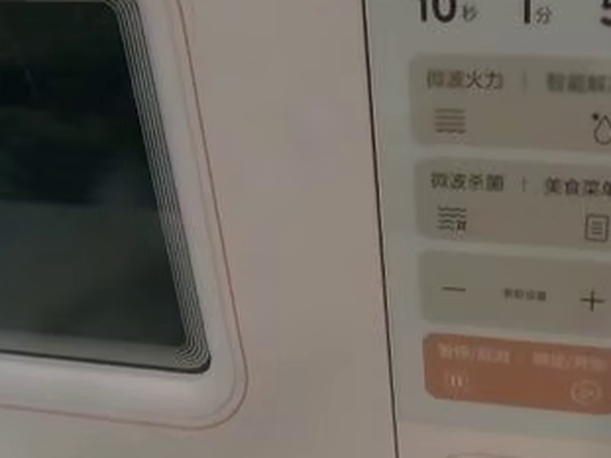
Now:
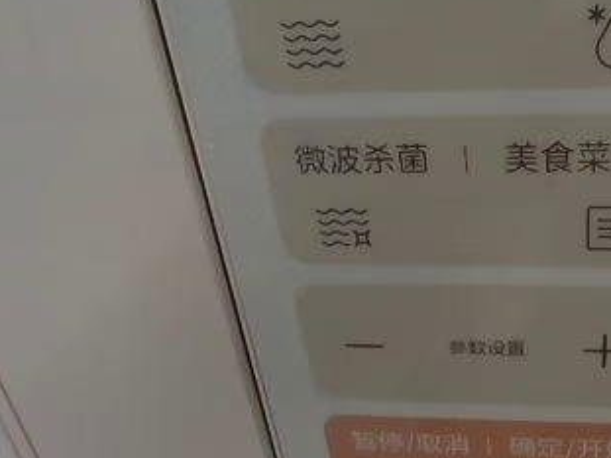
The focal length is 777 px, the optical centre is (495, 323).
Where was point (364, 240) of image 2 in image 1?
[462, 226]
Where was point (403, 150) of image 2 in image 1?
[490, 178]
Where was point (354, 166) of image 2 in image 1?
[462, 185]
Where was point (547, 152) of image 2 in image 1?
[567, 184]
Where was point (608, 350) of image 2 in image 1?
[594, 300]
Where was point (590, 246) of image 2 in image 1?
[587, 238]
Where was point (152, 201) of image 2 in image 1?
[346, 197]
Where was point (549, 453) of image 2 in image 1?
[556, 365]
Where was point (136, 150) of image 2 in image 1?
[344, 168]
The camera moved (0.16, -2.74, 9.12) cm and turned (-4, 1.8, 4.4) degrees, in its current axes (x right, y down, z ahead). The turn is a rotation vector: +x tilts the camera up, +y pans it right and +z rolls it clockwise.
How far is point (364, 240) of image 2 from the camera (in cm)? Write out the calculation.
Same point in image 1: (462, 226)
Lens distortion: small
With the camera's turn undone = (462, 226) rotated by (4, -1.8, -4.4) degrees = (427, 174)
Parallax in y = 174 - 240 = -66 px
Pixels from centre = 174 - 323 = -149 px
Depth = (focal length × move down - pixels from centre × move ahead) / parallax = (777 × (-2.74) - (-149) × 9.12) / (-66) = (-2128.98 - (-1358.88)) / (-66) = -770.1 / (-66) = 11.7 cm
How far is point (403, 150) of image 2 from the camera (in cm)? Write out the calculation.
Same point in image 1: (490, 178)
Lens distortion: small
With the camera's turn undone = (490, 178) rotated by (4, -1.8, -4.4) degrees = (452, 123)
Parallax in x = 452 - 403 = 49 px
Pixels from centre = 452 - 495 = -43 px
Depth = (focal length × move right - pixels from centre × move ahead) / parallax = (777 × 0.16 - (-43) × 9.12) / 49 = (124.32 - (-392.16)) / 49 = 516.48 / 49 = 10.5 cm
